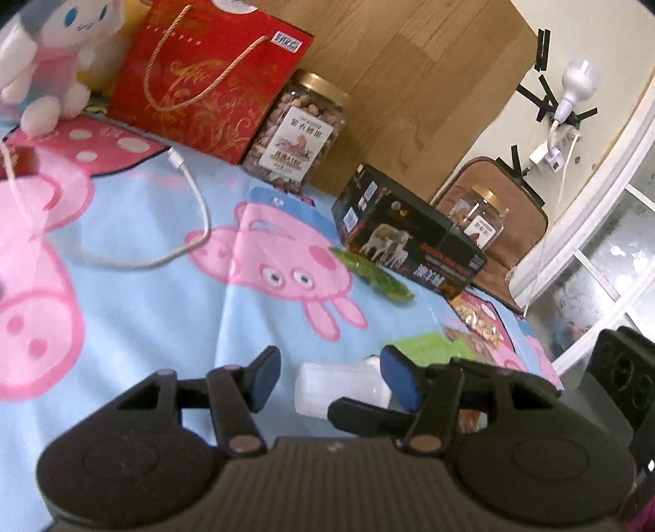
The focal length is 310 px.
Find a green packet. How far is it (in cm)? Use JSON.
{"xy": [375, 278], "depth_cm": 32.1}
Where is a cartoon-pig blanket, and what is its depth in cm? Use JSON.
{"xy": [172, 295], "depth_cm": 15.9}
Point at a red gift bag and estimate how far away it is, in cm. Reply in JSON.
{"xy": [209, 78], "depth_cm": 27.2}
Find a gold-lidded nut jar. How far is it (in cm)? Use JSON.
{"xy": [301, 131], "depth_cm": 33.5}
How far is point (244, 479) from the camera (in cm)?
4.7
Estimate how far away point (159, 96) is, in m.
0.27
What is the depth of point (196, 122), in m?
0.31
